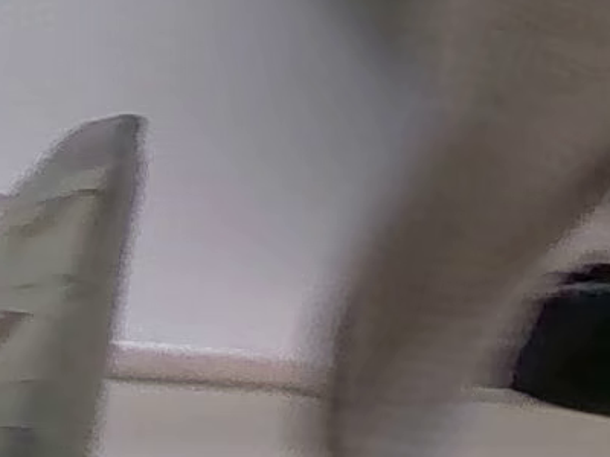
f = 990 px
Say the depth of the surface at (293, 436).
22.1 cm

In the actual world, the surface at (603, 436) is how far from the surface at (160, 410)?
11.2 cm

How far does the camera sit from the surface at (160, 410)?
20.8 cm

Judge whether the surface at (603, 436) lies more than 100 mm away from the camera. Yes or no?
Yes

